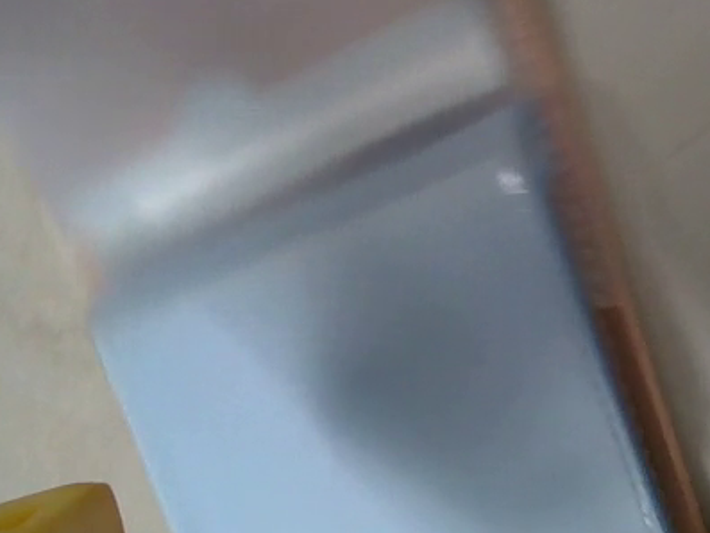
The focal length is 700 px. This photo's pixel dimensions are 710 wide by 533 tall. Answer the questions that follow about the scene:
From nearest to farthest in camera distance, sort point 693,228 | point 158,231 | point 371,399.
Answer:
point 693,228 < point 371,399 < point 158,231

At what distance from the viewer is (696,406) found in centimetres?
8.9

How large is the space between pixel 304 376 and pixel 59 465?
10.1 cm

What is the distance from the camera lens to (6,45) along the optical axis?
149 millimetres

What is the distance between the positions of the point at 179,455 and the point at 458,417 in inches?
2.39

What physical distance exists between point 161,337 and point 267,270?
0.030 meters

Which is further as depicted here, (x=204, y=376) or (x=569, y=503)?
(x=204, y=376)

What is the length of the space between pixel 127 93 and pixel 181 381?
0.176 ft

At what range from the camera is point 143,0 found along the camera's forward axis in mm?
124

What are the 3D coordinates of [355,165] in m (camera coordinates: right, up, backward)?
(0.000, 0.015, -0.103)

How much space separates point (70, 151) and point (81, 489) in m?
0.078

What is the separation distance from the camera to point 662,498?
0.088 metres

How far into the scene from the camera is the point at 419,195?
0.094m

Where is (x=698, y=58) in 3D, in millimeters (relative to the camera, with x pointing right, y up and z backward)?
(40, 24, -78)

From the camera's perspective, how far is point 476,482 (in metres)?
0.098

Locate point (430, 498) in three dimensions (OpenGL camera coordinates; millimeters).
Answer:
(11, -34, -103)

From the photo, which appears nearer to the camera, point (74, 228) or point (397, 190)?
point (397, 190)

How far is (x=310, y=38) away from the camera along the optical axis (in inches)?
4.22

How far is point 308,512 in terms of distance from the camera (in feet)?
0.386

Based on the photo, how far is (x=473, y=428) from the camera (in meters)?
0.096

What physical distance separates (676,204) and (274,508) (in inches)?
3.23

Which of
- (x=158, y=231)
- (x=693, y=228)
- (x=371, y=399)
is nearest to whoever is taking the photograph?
(x=693, y=228)
